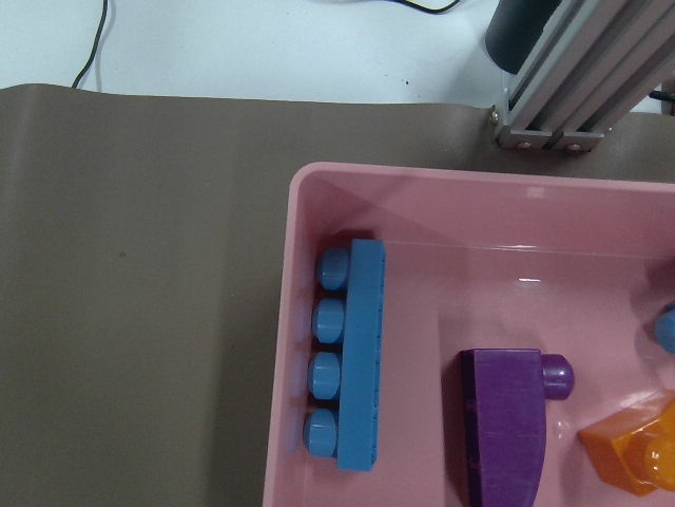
Give me the depth of point (88, 294). Give it in centimeters. Round it.
Answer: approx. 32 centimetres
Can you estimate how far point (117, 295) is from point (367, 137)? Give it in centimeters. Round it.
Answer: approx. 20 centimetres
Report the point-to-point distance between point (88, 294) and point (615, 133). Give it in centimeters. Round it.
Answer: approx. 37 centimetres
How far back from the lens is point (615, 133)? Give it in centimeters. Round it.
Answer: approx. 34 centimetres
Please estimate how far point (375, 335) lies from point (110, 459). Give it in centimeters. Round it.
Answer: approx. 18 centimetres
I need to know which is nearer the camera, point (375, 335) or point (527, 173).
Answer: point (375, 335)
What is the depth value of point (367, 137)? Give it in centimeters. Round it.
Answer: approx. 34 centimetres
Work out how far point (117, 295) is from the camera's viewpoint. Give it in centimeters. Round it.
Answer: approx. 32 centimetres
